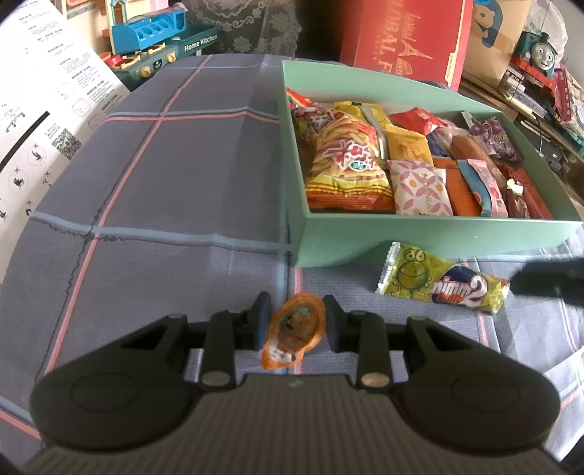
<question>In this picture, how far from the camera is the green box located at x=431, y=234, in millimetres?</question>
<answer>167</answer>
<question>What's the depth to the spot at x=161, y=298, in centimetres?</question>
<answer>15.9</answer>
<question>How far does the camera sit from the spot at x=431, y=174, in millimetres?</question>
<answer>214</answer>
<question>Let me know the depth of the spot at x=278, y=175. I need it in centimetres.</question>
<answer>23.3</answer>
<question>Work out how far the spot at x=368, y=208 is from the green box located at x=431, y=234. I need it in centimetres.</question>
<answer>5.6</answer>
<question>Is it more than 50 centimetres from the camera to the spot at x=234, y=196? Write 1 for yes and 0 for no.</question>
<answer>0</answer>
